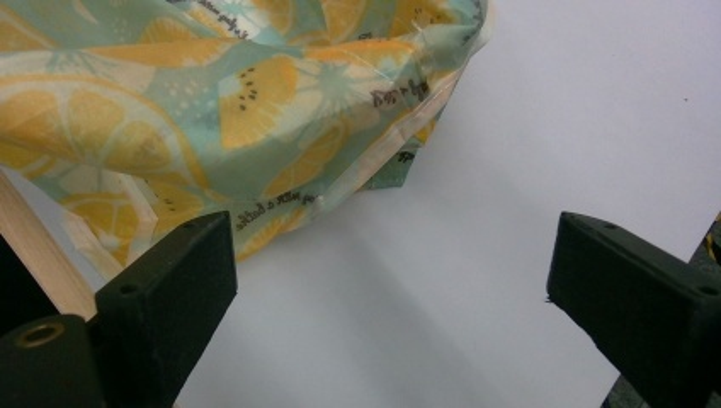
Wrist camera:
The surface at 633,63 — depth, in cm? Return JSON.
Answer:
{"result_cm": 24.4}
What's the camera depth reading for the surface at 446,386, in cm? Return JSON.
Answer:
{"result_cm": 15.6}
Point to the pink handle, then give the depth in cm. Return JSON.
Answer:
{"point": null, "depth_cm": null}
